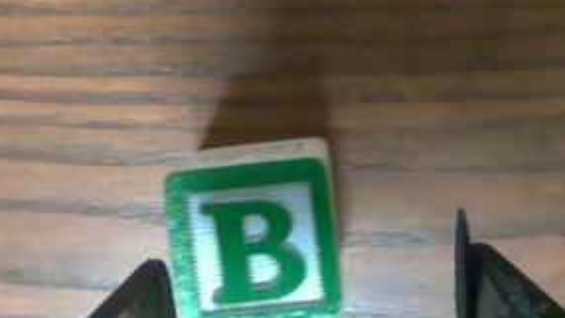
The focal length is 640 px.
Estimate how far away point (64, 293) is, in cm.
14.8
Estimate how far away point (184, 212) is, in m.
0.12
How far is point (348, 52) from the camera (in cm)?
14.5
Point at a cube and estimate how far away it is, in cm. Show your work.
Position in the image: (253, 245)
Opposite edges: (171, 244), (334, 227)
Apparent size = sqrt((334 - 171)**2 + (244 - 227)**2) = 164 px
Actual size ~ 3.0 cm
Distance = focal length * actual size / apparent size = 640 * 3.0 / 164 = 11.7 cm
